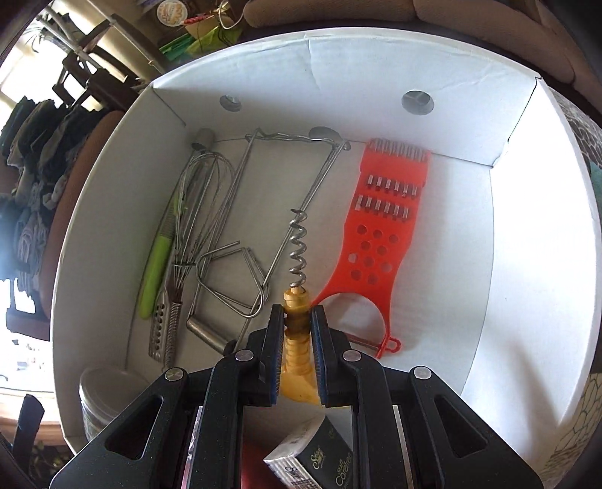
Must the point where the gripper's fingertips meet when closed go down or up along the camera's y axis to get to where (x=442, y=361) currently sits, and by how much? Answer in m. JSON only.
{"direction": "down", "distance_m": 0.035}

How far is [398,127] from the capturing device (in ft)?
0.450

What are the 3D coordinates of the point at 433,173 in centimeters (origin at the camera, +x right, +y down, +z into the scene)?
(10.2, -5.6, 14.4)

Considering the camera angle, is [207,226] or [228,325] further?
[207,226]

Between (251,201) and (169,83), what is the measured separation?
138mm

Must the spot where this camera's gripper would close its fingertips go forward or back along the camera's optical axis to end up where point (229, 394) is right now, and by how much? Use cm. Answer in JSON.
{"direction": "back", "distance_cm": 7.0}

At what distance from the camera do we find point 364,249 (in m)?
0.140

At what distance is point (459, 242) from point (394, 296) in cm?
6.0

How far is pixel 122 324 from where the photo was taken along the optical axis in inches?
7.11

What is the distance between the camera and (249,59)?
0.373ft

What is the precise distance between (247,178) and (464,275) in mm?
186

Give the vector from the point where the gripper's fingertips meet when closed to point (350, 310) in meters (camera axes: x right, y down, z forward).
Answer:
(0.034, 0.003, 0.012)

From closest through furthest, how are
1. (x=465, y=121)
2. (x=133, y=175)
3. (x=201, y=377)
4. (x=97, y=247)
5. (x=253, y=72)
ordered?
(x=201, y=377), (x=465, y=121), (x=253, y=72), (x=97, y=247), (x=133, y=175)

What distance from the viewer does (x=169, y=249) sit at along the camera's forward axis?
193mm

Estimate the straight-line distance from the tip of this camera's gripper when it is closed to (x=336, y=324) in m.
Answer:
0.030

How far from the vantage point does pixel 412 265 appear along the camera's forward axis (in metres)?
0.136

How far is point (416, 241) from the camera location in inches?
5.47

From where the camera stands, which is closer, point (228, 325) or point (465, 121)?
point (465, 121)

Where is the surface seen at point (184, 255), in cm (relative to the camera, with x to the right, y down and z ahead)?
(-9.8, 0.5, 18.8)

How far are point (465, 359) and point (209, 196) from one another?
244 mm

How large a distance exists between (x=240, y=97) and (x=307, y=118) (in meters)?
0.058

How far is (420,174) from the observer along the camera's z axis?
14.0 cm

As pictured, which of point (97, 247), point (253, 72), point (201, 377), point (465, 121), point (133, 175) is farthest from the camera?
point (133, 175)

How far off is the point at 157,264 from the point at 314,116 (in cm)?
18.6

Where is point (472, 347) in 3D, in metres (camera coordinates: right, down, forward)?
(0.115, 0.064, 0.109)

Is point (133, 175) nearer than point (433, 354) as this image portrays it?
No

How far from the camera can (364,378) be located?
6.6 centimetres
